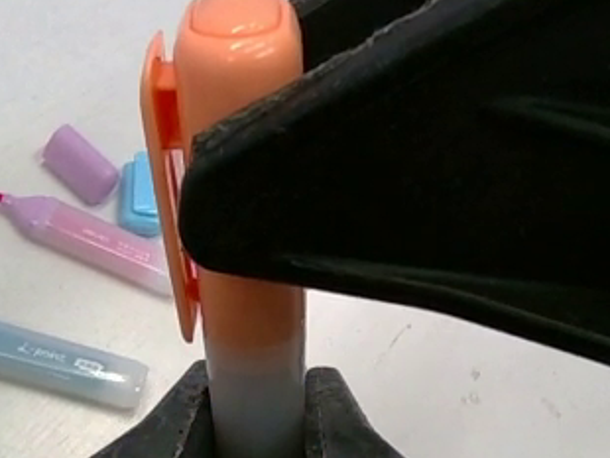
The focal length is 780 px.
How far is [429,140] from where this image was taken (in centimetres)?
7.9

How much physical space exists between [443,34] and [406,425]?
358 mm

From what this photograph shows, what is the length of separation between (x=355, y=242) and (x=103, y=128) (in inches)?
15.06

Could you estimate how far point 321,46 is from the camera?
10.3 centimetres

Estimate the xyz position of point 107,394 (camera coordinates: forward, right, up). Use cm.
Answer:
(35.1, -9.1, -7.6)

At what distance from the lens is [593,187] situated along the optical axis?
0.262 feet

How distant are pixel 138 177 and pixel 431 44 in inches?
13.95

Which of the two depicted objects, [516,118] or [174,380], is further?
[174,380]

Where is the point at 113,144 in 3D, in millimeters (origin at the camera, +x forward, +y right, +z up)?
(440, -108, 47)

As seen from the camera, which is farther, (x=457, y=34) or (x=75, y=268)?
(x=75, y=268)

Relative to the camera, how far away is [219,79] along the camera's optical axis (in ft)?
0.281

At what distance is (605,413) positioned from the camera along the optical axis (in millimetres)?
464

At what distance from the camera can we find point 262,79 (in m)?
0.086

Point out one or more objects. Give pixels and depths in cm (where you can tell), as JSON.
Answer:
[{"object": "orange-capped pen", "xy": [243, 75], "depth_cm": 8.5}, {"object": "blue block", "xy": [138, 193]}, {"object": "purple cap-like block", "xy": [79, 166], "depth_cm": 40.6}, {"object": "blue pen", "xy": [38, 362], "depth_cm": 34.4}, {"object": "pink pen", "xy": [85, 234], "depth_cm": 38.6}]

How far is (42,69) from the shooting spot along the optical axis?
0.451m

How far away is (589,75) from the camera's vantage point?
0.075 m

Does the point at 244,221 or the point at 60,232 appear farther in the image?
the point at 60,232
